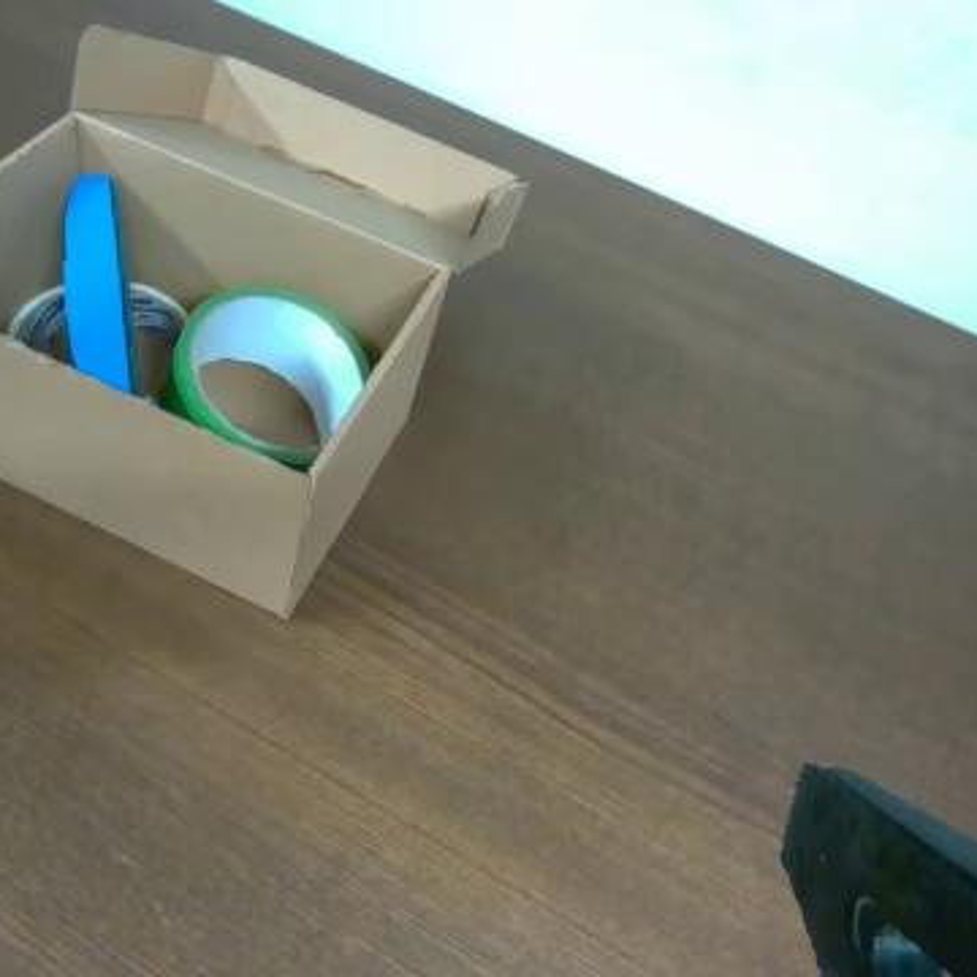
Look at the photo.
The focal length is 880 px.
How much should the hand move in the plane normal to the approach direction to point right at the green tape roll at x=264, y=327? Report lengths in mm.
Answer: Move the gripper 54 millimetres left and 33 millimetres down.
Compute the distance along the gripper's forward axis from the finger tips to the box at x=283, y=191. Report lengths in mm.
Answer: 356 millimetres or so.
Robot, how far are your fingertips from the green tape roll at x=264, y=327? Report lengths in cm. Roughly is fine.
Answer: Estimated at 34 centimetres.
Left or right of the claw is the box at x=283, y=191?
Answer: Going by the photo, left.
